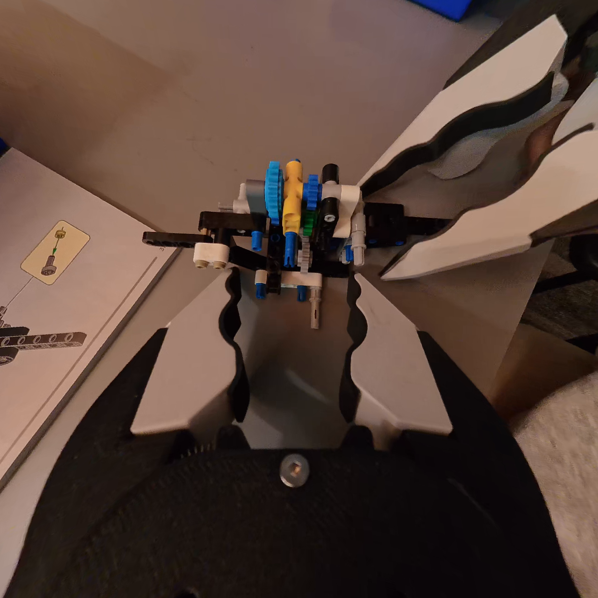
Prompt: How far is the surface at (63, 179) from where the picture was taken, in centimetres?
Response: ~15.6 centimetres

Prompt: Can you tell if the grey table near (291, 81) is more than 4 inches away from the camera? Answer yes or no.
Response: Yes

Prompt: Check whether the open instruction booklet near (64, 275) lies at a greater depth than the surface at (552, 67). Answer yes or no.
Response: Yes

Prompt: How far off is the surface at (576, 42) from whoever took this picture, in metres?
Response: ~0.102 metres

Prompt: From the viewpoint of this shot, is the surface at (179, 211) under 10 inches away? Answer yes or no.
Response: Yes

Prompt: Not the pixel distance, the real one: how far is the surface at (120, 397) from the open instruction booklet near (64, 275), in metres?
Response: ~0.122 metres

